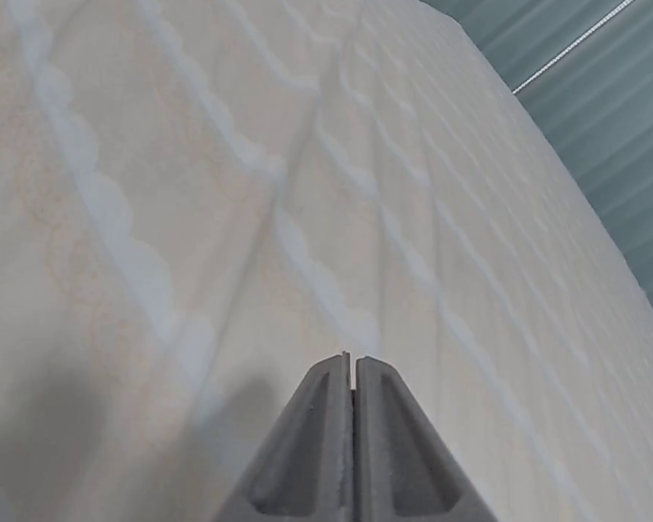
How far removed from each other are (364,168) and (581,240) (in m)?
0.59

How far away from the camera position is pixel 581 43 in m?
1.04

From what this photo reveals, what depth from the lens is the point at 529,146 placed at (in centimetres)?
71.6

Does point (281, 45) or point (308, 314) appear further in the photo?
point (281, 45)

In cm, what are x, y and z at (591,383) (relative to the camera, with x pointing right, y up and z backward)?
(26.9, -14.0, -34.9)

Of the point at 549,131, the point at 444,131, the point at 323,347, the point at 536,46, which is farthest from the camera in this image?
the point at 549,131

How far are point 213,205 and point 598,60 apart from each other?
150.4 cm

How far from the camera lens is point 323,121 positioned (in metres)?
0.23

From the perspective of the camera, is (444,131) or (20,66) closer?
(20,66)

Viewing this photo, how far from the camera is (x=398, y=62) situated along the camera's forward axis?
0.40 meters

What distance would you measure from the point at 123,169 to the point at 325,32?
0.25 m

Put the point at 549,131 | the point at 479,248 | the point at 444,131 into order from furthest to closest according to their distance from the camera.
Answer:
the point at 549,131 > the point at 444,131 > the point at 479,248

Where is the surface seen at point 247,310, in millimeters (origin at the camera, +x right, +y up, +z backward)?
(-29, -19, -145)

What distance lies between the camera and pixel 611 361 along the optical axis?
1.412 ft

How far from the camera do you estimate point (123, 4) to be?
0.16 m

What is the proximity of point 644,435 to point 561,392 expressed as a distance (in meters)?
0.29

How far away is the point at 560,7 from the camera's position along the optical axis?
3.352 feet

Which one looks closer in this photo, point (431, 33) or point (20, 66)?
point (20, 66)

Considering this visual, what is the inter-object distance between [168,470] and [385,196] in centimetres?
19.2

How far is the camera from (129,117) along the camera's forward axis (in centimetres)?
14.2

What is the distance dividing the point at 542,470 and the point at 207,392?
0.750 feet

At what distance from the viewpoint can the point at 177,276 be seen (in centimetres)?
13.2

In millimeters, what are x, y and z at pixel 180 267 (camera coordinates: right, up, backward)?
(-52, -3, -134)
